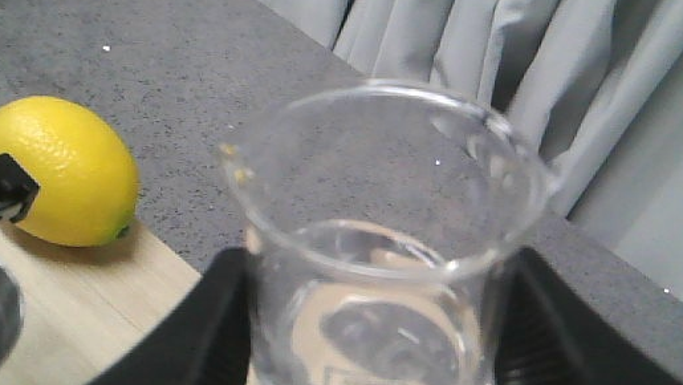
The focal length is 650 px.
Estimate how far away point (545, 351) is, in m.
0.09
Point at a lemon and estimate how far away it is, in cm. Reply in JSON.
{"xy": [82, 167], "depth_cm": 30.5}
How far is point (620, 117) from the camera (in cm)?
53.2
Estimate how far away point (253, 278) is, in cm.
10.3
